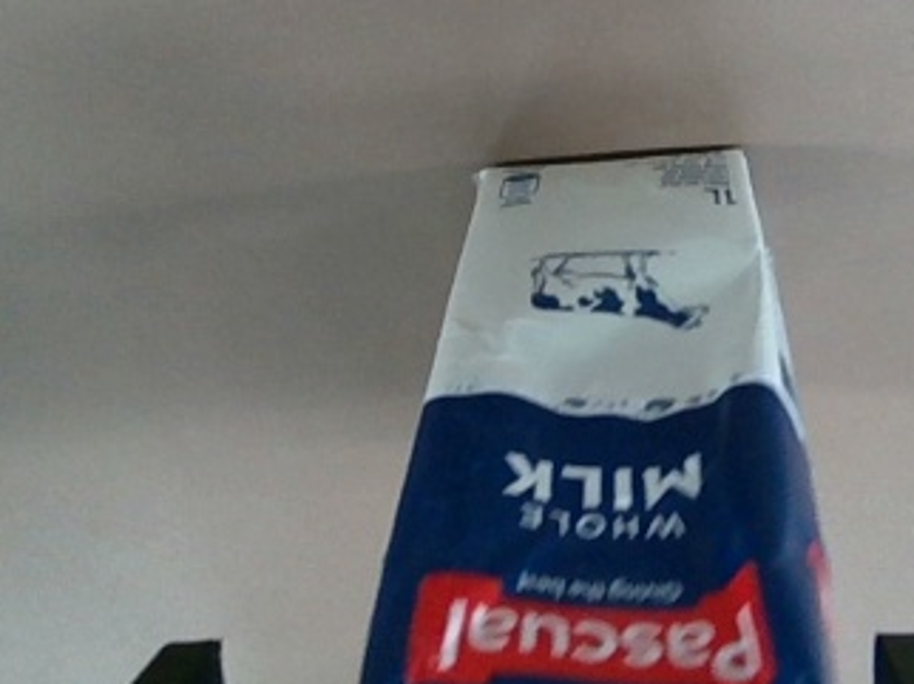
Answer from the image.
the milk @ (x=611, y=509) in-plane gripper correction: Right 0.9 cm / up 1.1 cm.
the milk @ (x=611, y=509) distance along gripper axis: 3.3 cm.
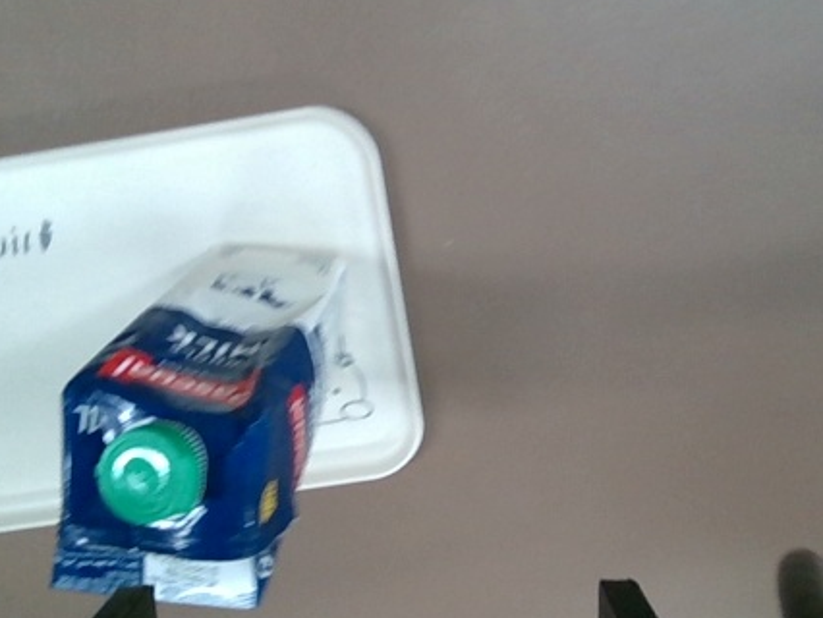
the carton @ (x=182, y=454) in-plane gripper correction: Left 6.7 cm / up 0.9 cm.
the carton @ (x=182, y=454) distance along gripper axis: 7.6 cm.
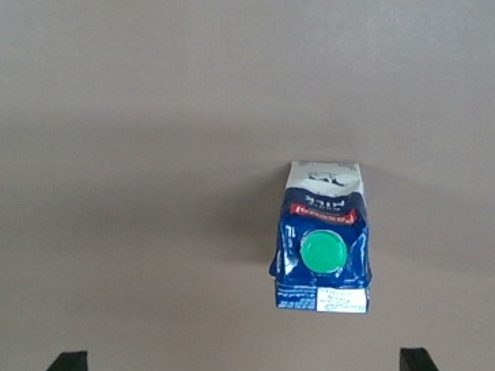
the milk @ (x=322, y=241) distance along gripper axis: 22.9 cm.
